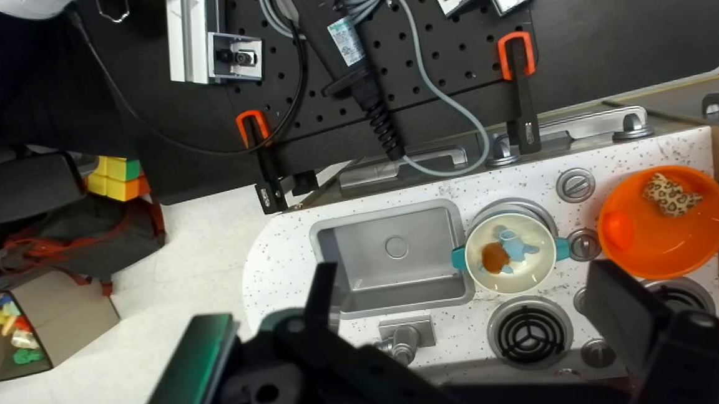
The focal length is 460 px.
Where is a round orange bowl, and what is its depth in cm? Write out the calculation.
Location: (668, 255)
Opposite edges: (649, 167), (679, 276)
Size in pixels = sqrt((679 - 649)**2 + (276 - 167)**2) = 113 px
Actual size ~ 15.8 cm
Depth = focal length * actual size / size in pixels = 460 * 15.8 / 113 = 64.3 cm
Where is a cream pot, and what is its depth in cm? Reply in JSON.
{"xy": [522, 278], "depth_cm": 68.0}
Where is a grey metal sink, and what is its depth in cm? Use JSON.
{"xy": [375, 243], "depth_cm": 83.6}
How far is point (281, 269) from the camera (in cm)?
81.1
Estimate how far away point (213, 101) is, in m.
0.515
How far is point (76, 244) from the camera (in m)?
1.493
